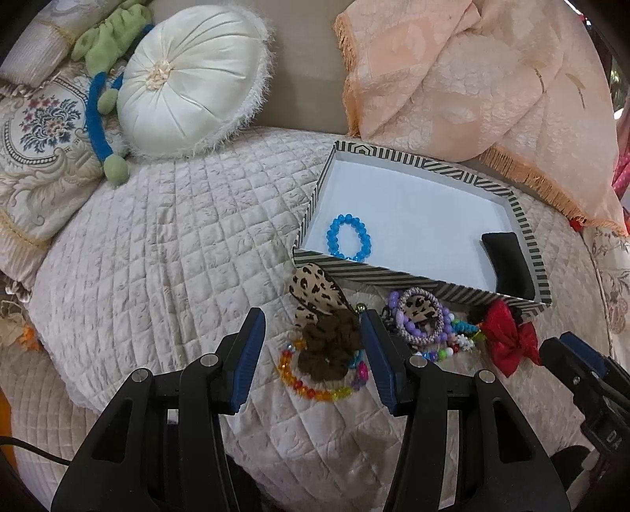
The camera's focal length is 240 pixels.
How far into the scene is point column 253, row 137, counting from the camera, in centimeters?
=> That's 44.4 centimeters.
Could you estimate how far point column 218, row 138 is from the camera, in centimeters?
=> About 38.3 centimeters from the camera.
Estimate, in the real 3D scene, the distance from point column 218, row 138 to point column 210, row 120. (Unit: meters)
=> Approximately 0.040 meters.
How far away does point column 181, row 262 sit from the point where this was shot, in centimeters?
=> The camera is 26.0 centimeters from point column 181, row 262.
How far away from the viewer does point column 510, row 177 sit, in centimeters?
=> That's 35.7 centimeters.
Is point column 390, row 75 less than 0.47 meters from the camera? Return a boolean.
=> true
